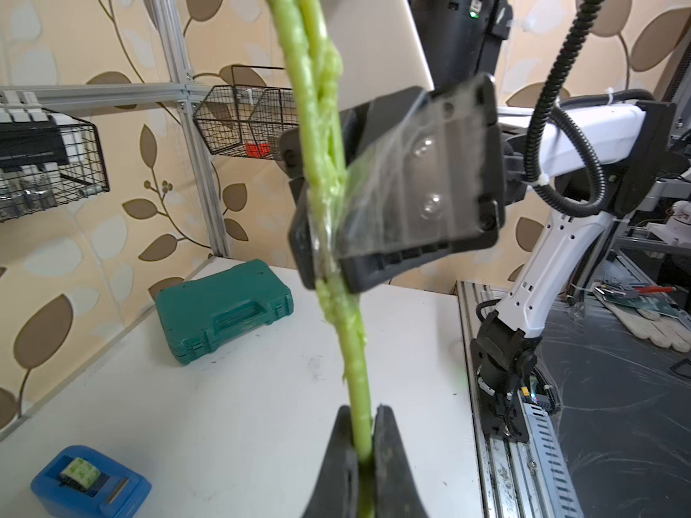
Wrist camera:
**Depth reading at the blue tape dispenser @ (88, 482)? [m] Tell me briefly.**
About 0.377 m from the camera.

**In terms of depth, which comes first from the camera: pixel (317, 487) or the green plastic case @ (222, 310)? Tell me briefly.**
Pixel (317, 487) sits closer.

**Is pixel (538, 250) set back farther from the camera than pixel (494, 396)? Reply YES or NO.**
NO

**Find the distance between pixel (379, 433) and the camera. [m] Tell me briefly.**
I'd estimate 0.078 m.

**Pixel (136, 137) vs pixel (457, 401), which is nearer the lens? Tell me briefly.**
Looks like pixel (457, 401).

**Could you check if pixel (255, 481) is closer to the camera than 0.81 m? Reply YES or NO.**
YES

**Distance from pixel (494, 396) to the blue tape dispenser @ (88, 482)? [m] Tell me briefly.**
Roughly 0.590 m.

